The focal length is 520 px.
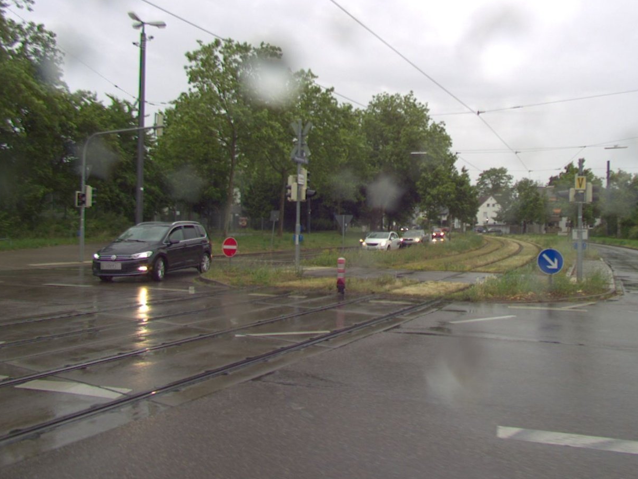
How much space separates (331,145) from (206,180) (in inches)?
491

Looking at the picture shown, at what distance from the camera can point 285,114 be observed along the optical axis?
33002 mm

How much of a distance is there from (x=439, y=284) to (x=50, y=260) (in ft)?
60.2

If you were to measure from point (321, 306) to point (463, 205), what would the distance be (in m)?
31.1

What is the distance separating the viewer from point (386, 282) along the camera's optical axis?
14959mm

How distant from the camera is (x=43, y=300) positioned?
11601mm

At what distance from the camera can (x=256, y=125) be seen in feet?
102

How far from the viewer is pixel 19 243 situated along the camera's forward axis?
103ft

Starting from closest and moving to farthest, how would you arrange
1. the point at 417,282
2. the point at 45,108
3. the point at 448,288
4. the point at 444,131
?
the point at 448,288 < the point at 417,282 < the point at 45,108 < the point at 444,131

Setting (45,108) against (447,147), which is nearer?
(45,108)

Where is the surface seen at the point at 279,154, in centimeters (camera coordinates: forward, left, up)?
(3195, 231, 501)

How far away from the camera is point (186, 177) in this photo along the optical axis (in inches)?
1920

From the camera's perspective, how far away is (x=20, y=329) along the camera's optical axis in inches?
330

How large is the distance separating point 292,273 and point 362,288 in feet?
17.6

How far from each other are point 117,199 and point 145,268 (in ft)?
79.7

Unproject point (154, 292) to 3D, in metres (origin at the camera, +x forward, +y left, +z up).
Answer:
(13.03, 3.88, -1.22)

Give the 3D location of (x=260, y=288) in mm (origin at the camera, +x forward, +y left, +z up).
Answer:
(14032, 1506, -1233)

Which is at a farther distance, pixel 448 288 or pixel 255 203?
pixel 255 203

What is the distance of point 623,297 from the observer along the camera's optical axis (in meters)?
12.6

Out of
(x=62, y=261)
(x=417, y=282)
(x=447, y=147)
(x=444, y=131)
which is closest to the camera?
(x=417, y=282)

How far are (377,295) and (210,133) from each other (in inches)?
830

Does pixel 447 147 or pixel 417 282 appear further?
pixel 447 147

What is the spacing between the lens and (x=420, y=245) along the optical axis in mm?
40121
